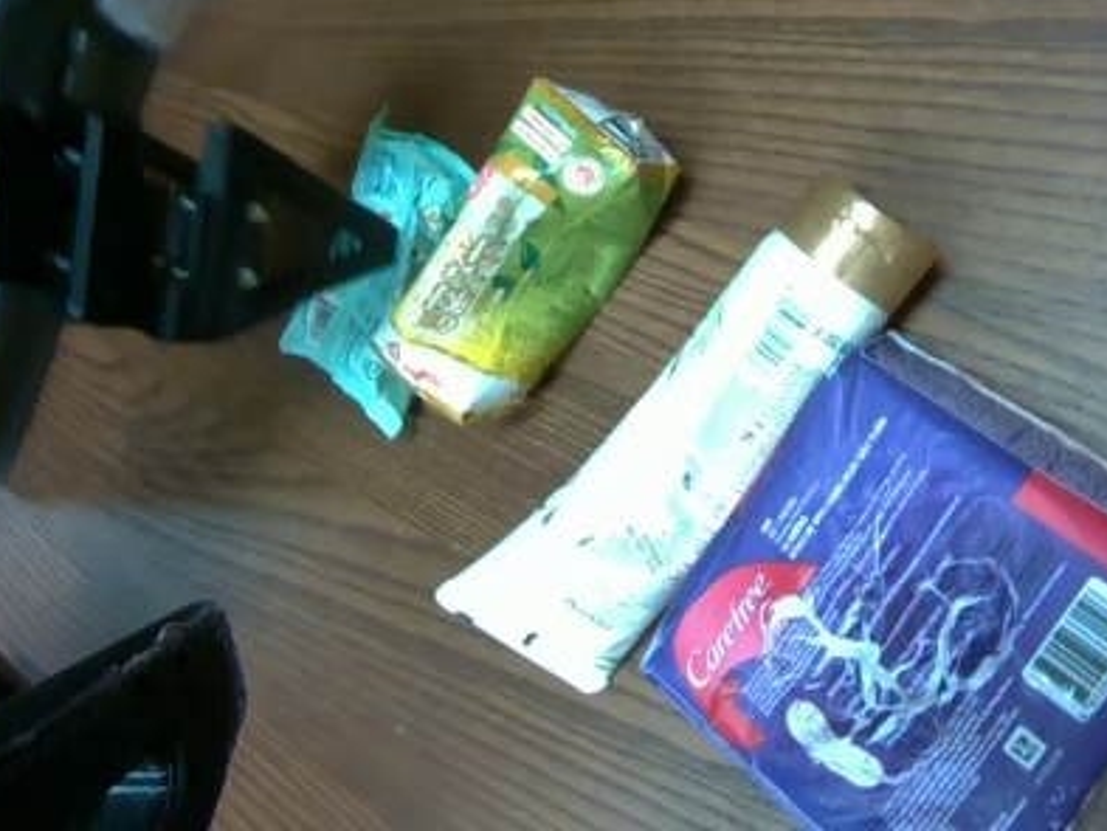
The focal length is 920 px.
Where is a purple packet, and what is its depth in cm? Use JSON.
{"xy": [925, 581], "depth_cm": 24.7}
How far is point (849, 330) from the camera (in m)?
0.288
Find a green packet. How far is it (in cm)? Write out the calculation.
Pixel: (412, 181)
Opposite edges: (339, 388), (441, 146)
Apparent size = √((441 − 339)² + (388 − 146)²) = 263 px
Actual size ≈ 12.1 cm
Depth = focal length × actual size / apparent size = 920 × 12.1 / 263 = 42.3 cm
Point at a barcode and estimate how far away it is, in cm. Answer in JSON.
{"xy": [1074, 666], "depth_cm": 23.0}
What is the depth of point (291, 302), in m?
0.311
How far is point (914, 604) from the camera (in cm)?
24.7
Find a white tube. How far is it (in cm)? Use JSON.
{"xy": [561, 592], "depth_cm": 31.6}
